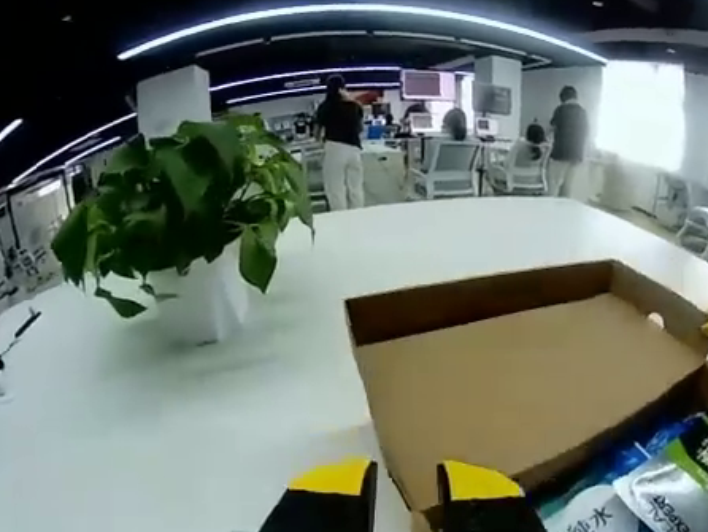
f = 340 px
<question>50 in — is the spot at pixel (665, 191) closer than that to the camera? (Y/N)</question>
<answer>N</answer>
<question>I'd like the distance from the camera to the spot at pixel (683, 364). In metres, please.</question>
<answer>Approx. 0.168 m</answer>
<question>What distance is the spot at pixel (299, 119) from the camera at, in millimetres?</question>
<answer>Approx. 6162 mm</answer>
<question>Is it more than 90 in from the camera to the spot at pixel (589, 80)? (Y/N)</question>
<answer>Y</answer>
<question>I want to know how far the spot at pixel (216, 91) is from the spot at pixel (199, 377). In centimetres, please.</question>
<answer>Approx. 685.7 cm</answer>
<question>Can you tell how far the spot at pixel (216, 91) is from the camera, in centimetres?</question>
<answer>Approx. 558.6 cm</answer>
